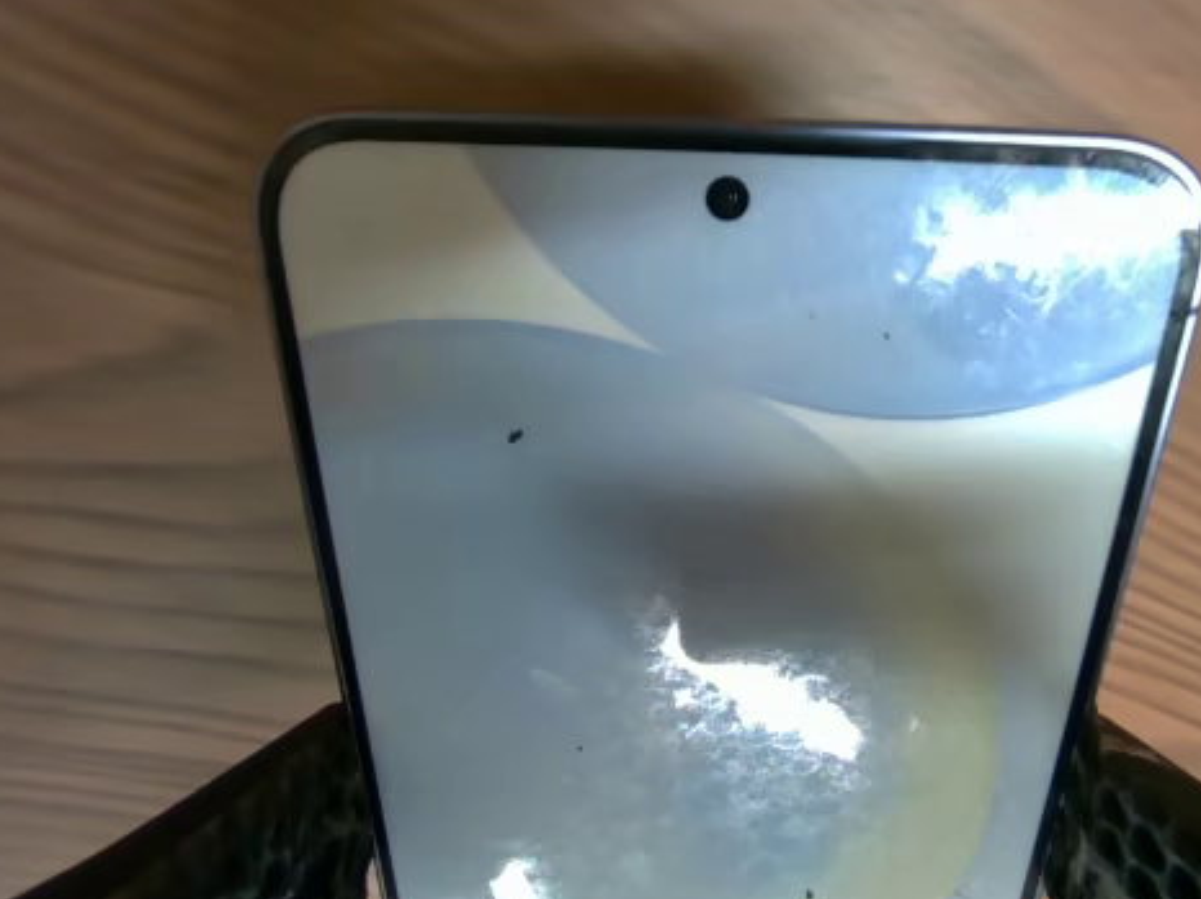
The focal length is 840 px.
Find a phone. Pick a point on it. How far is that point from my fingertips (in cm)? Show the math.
Where the fingertips would meet: at (720, 751), depth ≈ 9.5 cm
Phone: at (735, 377), depth ≈ 6.9 cm
Ahead = object depth - fingertip depth = 6.9 - 9.5 = -2.6 cm
Right of the fingertips ≈ 0.1 cm
Down from the fingertips ≈ -4.0 cm
Total distance = √(ahead² + right² + down²) = √((-2.6)² + 0.1² + (-4.0)²) = 4.8 cm
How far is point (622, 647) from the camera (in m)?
0.079
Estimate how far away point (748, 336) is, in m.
0.068
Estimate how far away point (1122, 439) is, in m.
0.072
